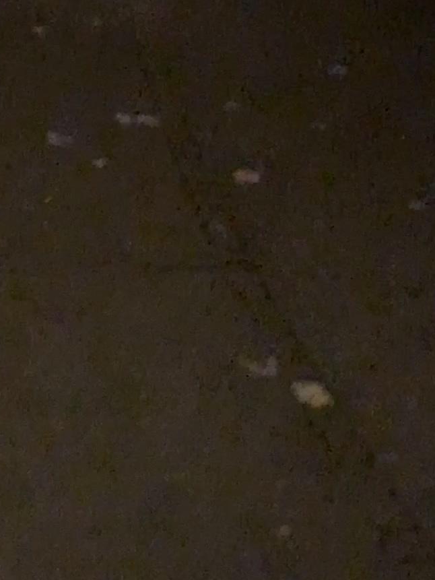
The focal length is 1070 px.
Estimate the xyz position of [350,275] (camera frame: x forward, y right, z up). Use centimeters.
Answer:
(347, 42, 4)

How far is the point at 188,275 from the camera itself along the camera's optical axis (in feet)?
10.8

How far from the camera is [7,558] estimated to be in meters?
2.00

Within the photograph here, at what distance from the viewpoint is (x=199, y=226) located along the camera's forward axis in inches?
143

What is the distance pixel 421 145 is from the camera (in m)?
4.69

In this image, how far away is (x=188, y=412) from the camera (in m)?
2.59

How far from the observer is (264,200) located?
3.93 m

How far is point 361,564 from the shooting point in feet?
7.30

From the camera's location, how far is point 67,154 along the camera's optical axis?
396cm

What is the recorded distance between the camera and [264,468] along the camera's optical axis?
2.46m
